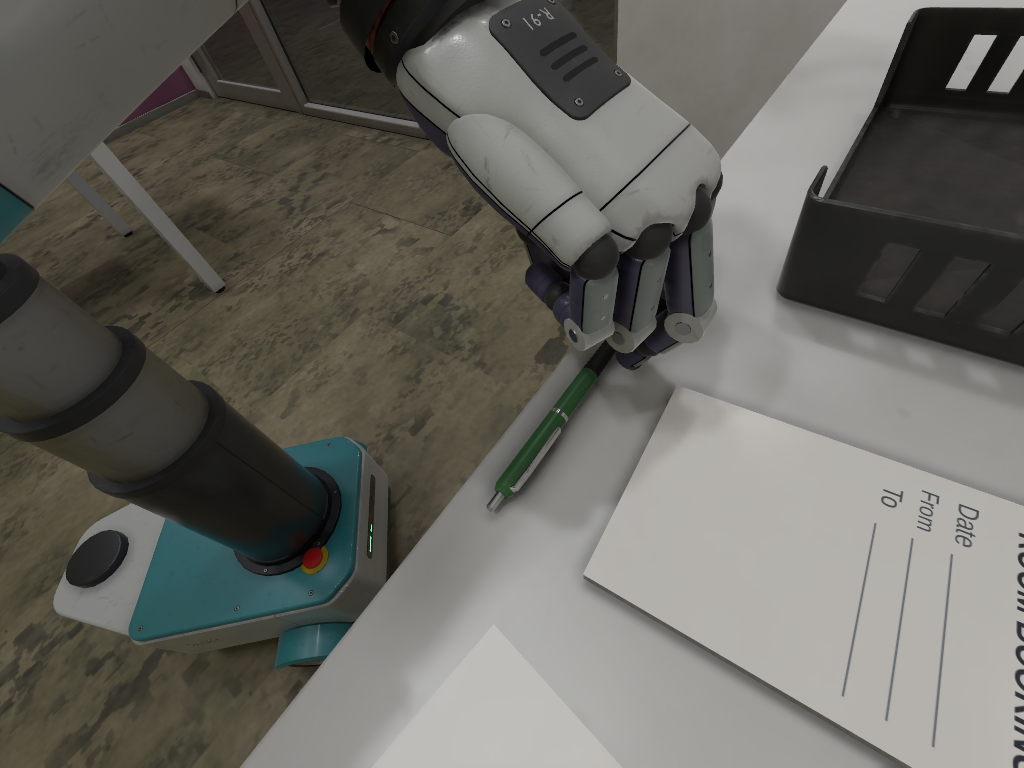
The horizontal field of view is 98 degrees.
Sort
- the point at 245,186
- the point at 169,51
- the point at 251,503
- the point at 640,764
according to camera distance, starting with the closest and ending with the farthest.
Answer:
the point at 169,51
the point at 640,764
the point at 251,503
the point at 245,186

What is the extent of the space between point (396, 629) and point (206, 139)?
3.396 metres

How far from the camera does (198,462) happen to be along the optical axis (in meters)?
0.533

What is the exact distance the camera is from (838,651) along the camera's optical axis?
151 mm

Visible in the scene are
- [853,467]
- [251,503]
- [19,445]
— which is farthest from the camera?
[19,445]

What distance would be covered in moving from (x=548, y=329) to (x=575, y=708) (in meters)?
1.150

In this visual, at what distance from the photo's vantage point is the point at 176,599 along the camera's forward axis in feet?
2.423

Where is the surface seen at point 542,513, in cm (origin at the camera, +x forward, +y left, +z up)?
(20.3, -1.4, -6.0)

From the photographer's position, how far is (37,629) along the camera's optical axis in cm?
97.7

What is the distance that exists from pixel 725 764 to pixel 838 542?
89 millimetres

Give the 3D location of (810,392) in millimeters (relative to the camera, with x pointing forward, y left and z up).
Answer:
(219, -147, -4)

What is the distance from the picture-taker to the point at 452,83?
134 mm

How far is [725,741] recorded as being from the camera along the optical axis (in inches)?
5.80

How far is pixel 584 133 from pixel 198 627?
2.965 ft

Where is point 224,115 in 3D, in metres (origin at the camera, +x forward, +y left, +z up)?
(2.839, 1.844, 1.722)

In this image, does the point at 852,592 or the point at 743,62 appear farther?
the point at 743,62

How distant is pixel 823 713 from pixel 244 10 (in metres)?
3.275

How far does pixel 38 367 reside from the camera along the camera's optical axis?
0.400 meters

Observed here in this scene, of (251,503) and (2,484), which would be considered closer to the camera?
(251,503)

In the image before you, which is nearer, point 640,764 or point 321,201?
point 640,764

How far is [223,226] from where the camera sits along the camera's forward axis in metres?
1.952

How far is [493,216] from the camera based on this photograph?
166.4cm

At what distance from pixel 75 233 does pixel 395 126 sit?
1.634m
